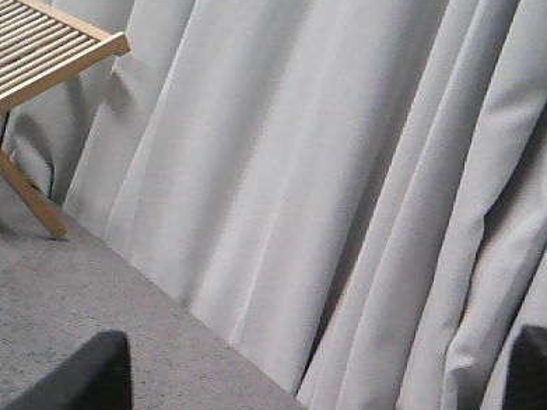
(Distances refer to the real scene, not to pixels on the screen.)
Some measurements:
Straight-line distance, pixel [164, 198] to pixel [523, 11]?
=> About 48.3 cm.
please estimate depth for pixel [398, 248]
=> About 60.6 cm.
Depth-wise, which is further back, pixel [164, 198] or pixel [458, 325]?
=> Pixel [164, 198].
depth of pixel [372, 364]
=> About 63.0 cm.
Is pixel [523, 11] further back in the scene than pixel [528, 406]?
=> Yes.
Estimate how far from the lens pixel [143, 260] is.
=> About 88.2 cm.
